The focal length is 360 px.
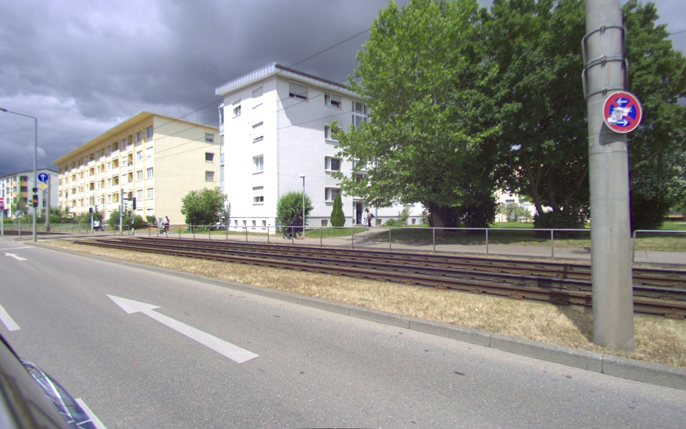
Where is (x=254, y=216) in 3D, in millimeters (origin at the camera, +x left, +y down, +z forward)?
(7092, 229, 30281)

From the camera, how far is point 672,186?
15483 millimetres

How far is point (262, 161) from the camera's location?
29228 millimetres

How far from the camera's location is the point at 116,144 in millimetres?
54911

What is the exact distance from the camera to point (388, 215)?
122 ft

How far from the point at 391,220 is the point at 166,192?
29.9 metres

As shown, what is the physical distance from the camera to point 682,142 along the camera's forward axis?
16875mm

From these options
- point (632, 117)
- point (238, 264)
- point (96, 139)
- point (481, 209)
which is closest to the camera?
point (238, 264)

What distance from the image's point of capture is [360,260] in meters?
13.2

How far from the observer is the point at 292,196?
26637 mm

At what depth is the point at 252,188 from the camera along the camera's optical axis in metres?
30.7

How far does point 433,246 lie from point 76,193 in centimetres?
8213

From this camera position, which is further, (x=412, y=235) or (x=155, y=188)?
(x=155, y=188)

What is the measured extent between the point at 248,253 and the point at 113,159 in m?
53.1

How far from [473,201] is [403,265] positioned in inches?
429

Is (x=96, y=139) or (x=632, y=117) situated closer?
(x=632, y=117)

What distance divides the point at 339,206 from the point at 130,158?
37.6 meters

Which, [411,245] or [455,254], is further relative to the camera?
[411,245]

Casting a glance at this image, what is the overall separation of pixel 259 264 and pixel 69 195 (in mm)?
87997

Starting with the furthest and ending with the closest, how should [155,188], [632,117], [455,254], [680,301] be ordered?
[155,188]
[632,117]
[455,254]
[680,301]

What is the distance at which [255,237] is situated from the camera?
25.5 metres

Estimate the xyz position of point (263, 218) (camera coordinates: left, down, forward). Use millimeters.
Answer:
(5681, 415, 27219)

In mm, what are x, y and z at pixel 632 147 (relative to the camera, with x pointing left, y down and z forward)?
(-13516, -2932, 16357)
